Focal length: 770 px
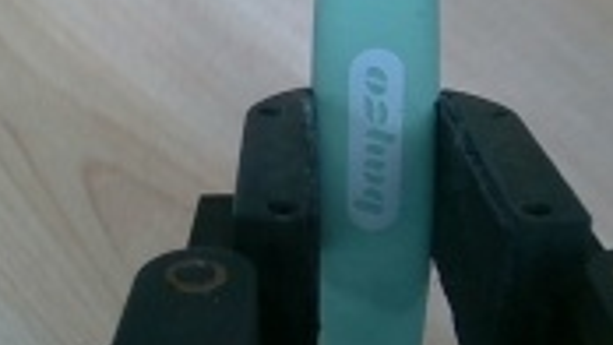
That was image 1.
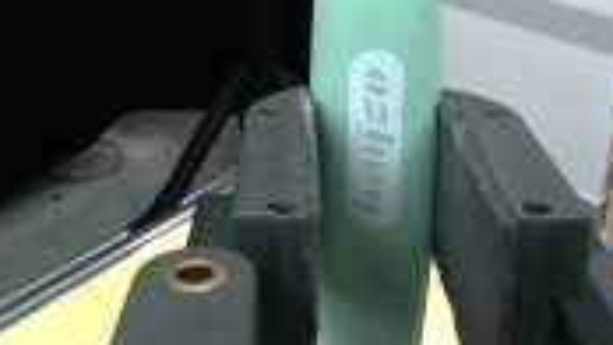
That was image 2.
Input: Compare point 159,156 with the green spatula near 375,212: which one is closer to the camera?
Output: the green spatula near 375,212
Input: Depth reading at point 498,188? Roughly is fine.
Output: 8 centimeters
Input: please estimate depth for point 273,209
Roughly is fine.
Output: 8 centimeters
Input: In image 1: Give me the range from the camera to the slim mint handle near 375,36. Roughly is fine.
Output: 9 centimeters
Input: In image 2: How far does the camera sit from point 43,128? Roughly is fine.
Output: 166 centimeters
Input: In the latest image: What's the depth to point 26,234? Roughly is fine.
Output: 166 centimeters
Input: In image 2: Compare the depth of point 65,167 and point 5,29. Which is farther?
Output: point 65,167
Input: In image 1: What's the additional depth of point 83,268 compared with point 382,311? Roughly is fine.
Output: 8 centimeters
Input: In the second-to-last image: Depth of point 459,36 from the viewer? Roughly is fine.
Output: 18 centimeters
